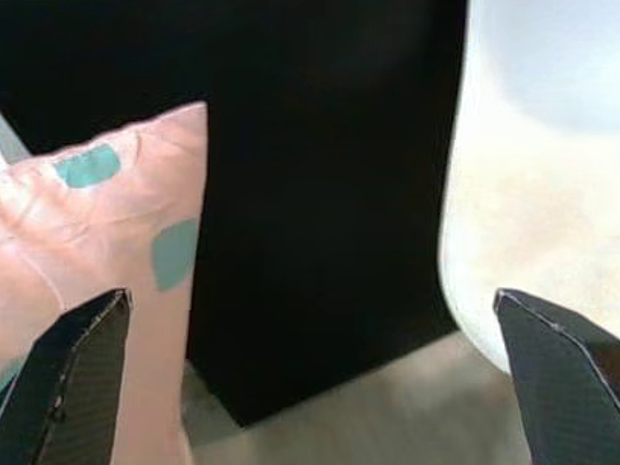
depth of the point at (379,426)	966 millimeters
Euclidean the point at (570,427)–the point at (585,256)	486 millimeters
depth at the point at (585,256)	537 millimeters
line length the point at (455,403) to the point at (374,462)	152 millimeters
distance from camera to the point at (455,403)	957 millimeters
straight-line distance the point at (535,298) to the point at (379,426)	904 millimeters
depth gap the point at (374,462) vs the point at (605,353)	832 millimeters
